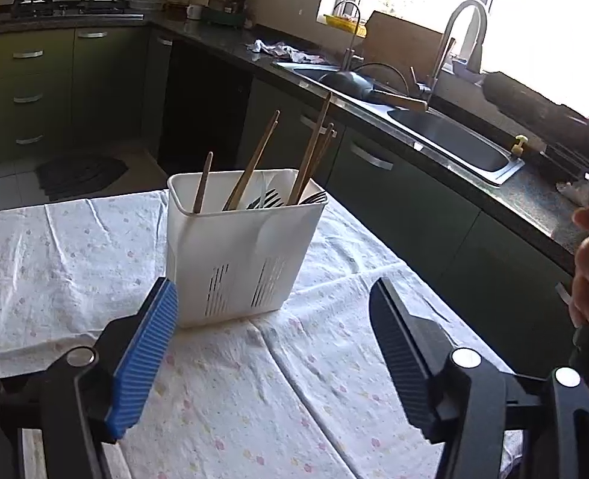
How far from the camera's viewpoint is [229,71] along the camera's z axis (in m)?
1.203

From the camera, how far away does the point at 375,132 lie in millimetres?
866

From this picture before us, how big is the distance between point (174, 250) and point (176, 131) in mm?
1434

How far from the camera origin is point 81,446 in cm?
5.7

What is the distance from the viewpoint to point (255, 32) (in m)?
1.677

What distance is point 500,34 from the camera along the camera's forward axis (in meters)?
1.102

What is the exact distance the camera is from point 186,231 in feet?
0.960

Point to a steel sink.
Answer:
[450, 143]

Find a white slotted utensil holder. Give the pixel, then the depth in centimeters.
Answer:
(243, 244), 33.1 centimeters

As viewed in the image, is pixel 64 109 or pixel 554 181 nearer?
pixel 554 181

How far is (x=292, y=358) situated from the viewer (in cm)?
39.0

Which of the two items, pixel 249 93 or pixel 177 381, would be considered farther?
pixel 249 93

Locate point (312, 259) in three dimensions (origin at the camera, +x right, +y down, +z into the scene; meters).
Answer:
(0.026, 0.029, 0.535)

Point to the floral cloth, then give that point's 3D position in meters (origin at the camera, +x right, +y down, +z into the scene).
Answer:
(275, 430), at (-0.015, 0.182, 0.319)

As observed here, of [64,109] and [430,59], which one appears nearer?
[430,59]

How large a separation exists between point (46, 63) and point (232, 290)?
1.654 meters

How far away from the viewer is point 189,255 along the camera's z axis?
312mm

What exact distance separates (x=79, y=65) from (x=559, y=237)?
1.963 m

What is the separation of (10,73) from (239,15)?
122.5 cm

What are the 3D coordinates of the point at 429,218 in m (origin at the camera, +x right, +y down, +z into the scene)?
(0.315, -0.043, 0.829)
